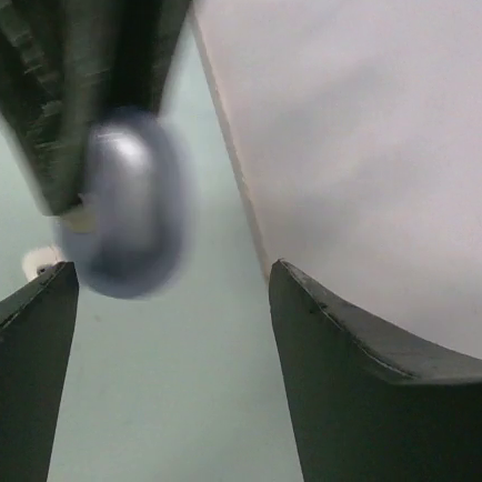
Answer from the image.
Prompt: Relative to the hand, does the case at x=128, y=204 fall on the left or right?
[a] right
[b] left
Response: [b]

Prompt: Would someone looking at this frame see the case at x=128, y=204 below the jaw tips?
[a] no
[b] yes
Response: [a]

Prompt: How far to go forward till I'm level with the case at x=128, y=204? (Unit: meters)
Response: 0.009 m.

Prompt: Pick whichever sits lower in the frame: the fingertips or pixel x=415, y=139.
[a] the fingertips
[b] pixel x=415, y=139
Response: [a]

